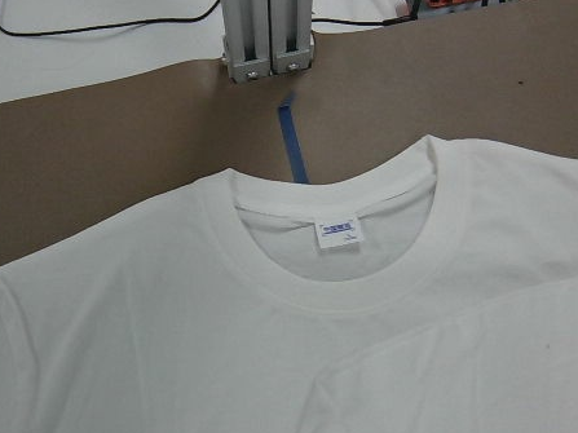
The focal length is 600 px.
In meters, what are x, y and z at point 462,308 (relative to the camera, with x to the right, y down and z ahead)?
(0.113, 0.060, 0.401)

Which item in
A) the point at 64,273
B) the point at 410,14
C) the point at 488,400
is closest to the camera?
the point at 488,400

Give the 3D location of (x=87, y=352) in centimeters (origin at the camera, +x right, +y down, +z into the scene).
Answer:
(-13.3, 8.9, 38.9)

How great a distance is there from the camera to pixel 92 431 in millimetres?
370

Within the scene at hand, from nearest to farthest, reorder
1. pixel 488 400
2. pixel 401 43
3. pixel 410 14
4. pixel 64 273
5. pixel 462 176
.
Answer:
pixel 488 400 → pixel 64 273 → pixel 462 176 → pixel 401 43 → pixel 410 14

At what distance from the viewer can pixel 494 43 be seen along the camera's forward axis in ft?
1.60

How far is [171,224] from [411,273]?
6.72 inches

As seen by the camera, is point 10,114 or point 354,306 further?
point 10,114

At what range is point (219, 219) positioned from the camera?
42.6 centimetres

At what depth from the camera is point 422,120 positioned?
0.46 metres

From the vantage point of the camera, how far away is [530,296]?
404mm

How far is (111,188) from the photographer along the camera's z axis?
17.19 inches

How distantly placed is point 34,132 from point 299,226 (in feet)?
0.73

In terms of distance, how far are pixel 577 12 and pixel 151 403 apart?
0.45 metres

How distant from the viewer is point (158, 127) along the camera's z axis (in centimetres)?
45.7

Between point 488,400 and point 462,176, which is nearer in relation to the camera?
point 488,400

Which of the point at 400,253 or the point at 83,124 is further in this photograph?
the point at 83,124

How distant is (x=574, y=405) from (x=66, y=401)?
12.36 inches

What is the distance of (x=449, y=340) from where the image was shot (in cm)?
38.9

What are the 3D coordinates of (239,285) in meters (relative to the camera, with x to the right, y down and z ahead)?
(-0.034, 0.047, 0.407)

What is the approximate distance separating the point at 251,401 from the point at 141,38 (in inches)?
16.34

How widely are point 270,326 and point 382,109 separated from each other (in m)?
0.19

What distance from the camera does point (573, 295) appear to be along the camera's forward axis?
405mm
